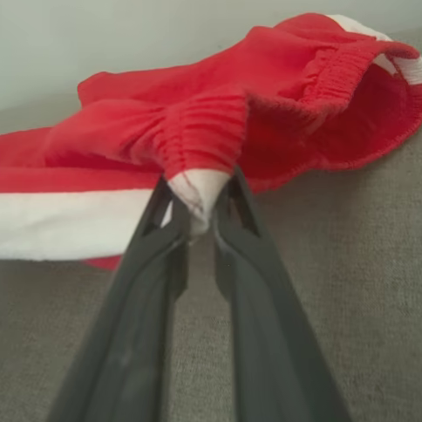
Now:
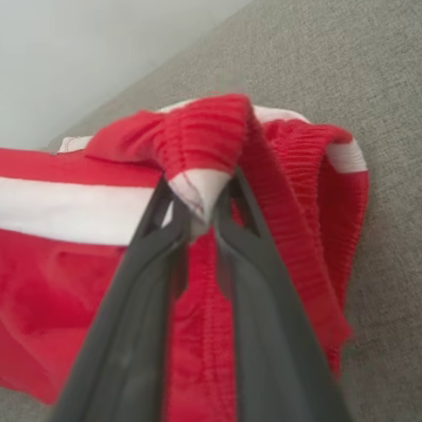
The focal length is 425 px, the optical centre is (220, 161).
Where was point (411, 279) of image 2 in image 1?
out of view
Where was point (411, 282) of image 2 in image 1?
out of view
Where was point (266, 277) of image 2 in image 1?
on the gripper
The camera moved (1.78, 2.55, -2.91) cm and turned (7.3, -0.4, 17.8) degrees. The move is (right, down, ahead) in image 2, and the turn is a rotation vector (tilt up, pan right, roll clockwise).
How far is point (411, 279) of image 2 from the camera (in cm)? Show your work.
In image 1: out of view, so can't triangulate
Estimated depth ≈ 13.8 cm
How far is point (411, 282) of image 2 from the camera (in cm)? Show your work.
In image 1: out of view, so can't triangulate
Estimated depth ≈ 13.7 cm
